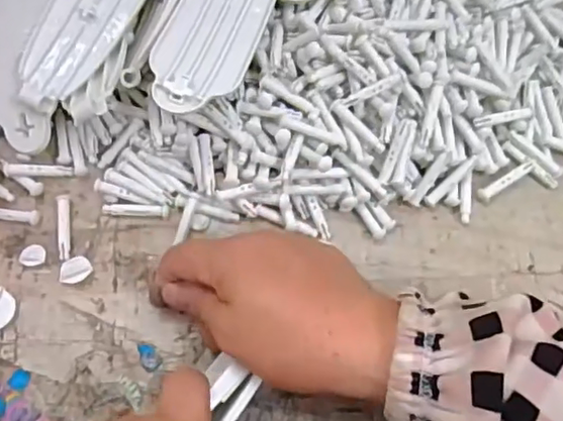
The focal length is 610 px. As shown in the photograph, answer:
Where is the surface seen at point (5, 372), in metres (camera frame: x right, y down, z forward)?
(-0.152, 0.089, 0.334)

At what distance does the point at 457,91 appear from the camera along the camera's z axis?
0.364m

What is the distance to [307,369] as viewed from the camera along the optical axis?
0.823 ft

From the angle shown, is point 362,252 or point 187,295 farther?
point 362,252

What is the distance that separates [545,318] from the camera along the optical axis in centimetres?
25.9

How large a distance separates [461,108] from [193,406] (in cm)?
22.7

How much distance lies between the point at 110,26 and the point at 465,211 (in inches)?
9.37

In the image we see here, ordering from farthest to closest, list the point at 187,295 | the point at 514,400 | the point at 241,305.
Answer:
the point at 187,295
the point at 241,305
the point at 514,400

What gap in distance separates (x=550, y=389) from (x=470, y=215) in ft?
0.477

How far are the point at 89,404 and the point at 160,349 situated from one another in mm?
47

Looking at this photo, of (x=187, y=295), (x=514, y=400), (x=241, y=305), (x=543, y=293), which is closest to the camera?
(x=514, y=400)

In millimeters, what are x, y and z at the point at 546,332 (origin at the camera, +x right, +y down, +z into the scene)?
(112, 52, 256)

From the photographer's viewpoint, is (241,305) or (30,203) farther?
(30,203)

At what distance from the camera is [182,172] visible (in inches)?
14.47

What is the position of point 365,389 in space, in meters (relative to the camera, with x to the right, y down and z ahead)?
(0.034, 0.073, 0.249)

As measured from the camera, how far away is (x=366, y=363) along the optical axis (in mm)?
247

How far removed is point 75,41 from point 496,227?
0.273 m

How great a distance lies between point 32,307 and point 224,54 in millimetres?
182

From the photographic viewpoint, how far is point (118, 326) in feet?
1.122

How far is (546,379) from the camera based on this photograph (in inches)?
9.07

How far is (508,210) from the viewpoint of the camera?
362 millimetres

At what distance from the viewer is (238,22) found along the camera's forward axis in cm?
35.4

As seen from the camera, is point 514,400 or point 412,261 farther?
point 412,261
